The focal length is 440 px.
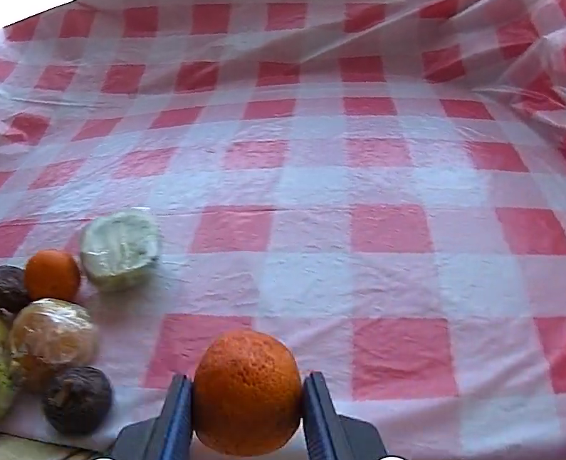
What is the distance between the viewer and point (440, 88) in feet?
1.70

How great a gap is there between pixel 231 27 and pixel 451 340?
0.55 meters

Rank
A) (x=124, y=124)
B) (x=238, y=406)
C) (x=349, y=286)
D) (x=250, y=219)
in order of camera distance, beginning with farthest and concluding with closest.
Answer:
(x=124, y=124), (x=250, y=219), (x=349, y=286), (x=238, y=406)

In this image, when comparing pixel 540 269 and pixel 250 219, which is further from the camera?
pixel 250 219

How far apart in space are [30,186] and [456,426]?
0.47 m

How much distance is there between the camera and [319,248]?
0.30 m

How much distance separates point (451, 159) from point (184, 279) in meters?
0.26

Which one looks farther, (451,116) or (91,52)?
(91,52)

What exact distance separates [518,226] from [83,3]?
700 mm

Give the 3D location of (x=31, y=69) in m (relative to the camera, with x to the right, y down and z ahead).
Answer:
(-0.389, -0.268, 0.584)

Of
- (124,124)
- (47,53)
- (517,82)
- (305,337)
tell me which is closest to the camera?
(305,337)

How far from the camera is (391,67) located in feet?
1.84

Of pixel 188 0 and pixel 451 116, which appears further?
pixel 188 0

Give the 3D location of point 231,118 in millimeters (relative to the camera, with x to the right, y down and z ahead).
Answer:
(-57, -127, 487)

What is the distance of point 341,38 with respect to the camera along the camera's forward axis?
573mm

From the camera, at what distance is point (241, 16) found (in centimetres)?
60.3

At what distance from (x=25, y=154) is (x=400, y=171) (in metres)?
0.46

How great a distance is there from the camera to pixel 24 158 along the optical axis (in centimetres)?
49.8

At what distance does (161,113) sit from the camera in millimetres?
535

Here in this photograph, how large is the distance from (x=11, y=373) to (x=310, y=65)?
524mm

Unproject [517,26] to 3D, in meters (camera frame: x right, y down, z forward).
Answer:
(0.289, -0.256, 0.443)

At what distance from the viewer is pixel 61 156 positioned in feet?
1.58

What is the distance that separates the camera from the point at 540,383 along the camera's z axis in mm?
198
